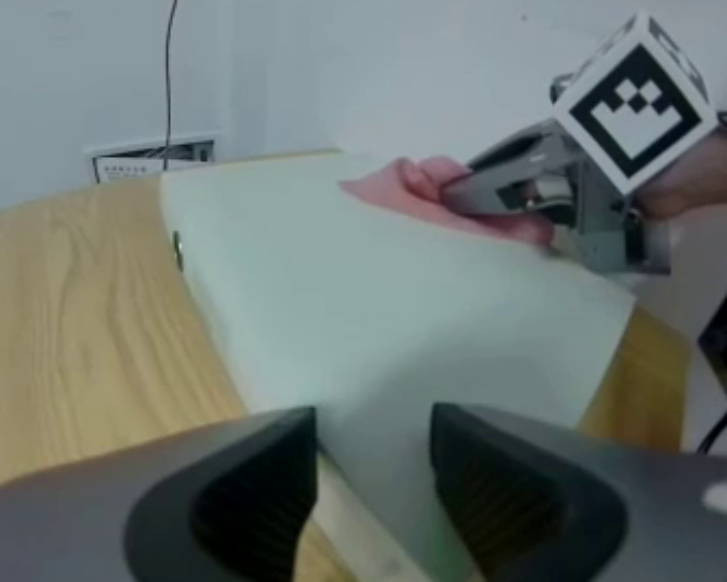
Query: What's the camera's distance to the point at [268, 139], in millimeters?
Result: about 758 mm
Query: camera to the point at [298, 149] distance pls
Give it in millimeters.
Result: about 671 mm
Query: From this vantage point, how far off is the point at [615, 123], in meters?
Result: about 0.126 m
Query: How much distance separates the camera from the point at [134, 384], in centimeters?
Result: about 16.6 cm
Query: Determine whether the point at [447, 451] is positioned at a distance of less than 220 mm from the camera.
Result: yes
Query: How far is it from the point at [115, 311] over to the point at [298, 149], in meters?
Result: about 0.575 m
